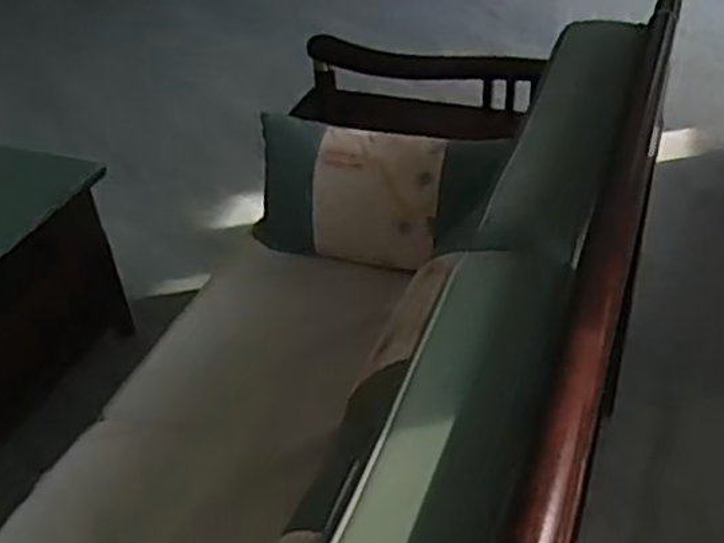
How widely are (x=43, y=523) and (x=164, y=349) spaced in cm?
40.5

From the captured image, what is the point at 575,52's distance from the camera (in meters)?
1.187

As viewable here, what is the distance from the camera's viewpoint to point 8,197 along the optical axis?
2117 millimetres

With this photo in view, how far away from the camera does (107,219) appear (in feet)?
8.327

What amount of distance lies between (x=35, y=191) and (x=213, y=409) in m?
1.040

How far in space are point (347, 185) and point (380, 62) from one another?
46.4cm

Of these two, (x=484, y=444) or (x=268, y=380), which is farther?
(x=268, y=380)

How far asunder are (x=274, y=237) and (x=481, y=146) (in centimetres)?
47.0

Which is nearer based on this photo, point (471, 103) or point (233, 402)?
point (233, 402)

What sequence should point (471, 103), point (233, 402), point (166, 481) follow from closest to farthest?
point (166, 481), point (233, 402), point (471, 103)

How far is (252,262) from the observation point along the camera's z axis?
5.613 ft

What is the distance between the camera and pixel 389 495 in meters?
0.640

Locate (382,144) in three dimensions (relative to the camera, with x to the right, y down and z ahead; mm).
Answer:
(40, -243, 1601)

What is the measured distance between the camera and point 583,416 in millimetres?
598

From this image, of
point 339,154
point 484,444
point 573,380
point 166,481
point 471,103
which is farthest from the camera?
point 471,103

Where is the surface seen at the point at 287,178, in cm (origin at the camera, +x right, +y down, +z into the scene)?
(-14.9, -18.6, 169.9)

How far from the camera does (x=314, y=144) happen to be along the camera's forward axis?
168.3 centimetres

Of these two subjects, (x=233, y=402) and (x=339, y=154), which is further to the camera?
(x=339, y=154)

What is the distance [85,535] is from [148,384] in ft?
1.098

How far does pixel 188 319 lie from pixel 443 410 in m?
0.995

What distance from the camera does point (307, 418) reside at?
1463 millimetres

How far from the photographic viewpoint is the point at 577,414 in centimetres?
59.9

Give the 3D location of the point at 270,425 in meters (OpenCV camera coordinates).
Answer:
(-0.154, 0.260, 1.428)
